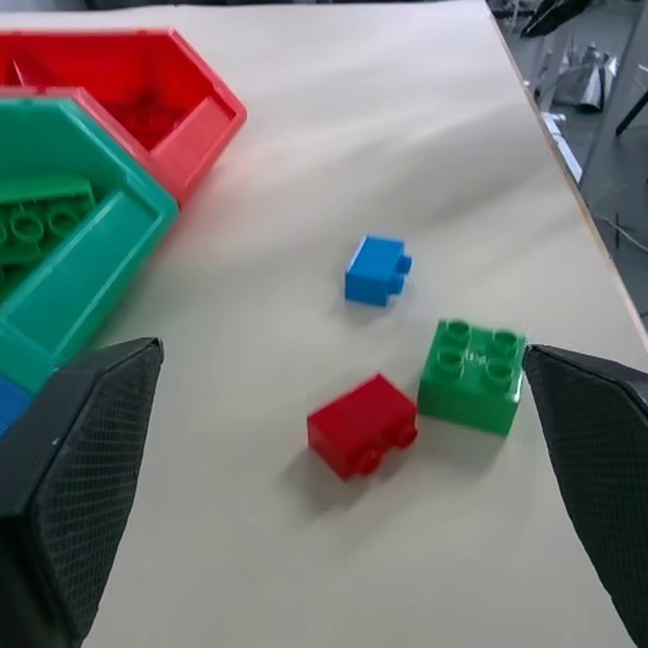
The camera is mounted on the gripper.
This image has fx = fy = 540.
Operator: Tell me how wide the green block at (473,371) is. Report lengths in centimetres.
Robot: ~3.1 centimetres
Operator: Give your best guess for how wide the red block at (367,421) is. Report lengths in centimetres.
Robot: ~2.4 centimetres
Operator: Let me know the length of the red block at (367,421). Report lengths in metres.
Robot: ~0.034 metres
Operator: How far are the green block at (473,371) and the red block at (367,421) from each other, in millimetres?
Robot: ~41 millimetres
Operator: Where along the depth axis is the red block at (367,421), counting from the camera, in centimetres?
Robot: ~17.2 centimetres
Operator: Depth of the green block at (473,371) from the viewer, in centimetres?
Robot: ~18.2 centimetres
